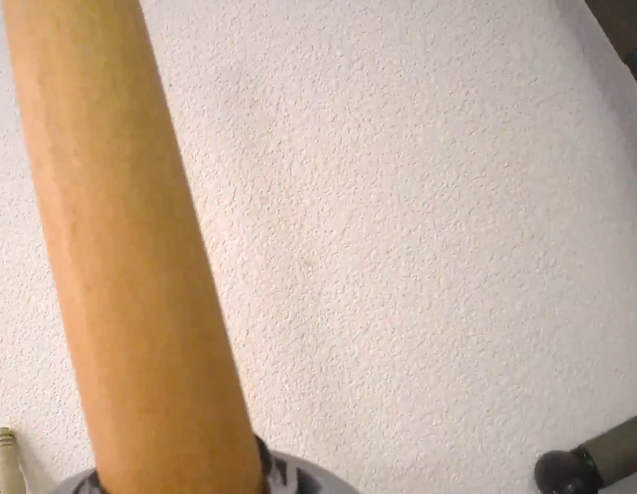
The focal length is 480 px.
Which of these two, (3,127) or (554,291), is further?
(3,127)

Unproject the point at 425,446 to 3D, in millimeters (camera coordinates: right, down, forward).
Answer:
(85, 145, 358)

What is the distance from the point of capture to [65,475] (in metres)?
0.362

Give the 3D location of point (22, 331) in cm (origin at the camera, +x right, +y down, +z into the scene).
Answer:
(-26.0, 7.0, 37.8)

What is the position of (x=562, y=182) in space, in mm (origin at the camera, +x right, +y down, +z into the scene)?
(178, -49, 376)

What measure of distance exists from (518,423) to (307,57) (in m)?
0.318

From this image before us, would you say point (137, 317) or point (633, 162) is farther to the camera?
point (633, 162)

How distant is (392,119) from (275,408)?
0.236 meters

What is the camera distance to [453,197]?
37.7 centimetres

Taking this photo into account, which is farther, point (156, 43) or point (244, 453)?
point (156, 43)

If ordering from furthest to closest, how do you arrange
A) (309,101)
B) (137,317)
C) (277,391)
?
(309,101) → (277,391) → (137,317)

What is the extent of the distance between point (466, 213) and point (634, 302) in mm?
140

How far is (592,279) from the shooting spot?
0.367 m

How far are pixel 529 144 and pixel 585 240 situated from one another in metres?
0.080

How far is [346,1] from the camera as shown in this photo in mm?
397

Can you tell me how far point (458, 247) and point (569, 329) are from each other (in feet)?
0.328

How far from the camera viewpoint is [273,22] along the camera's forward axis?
397 millimetres

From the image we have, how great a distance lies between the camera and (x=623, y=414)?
355mm

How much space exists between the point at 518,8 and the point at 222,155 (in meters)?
0.254

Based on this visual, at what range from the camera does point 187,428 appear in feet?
0.267

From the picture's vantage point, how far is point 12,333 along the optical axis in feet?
1.243

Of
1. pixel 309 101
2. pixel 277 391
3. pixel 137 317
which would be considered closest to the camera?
pixel 137 317

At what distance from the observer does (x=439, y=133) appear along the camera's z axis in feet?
1.257
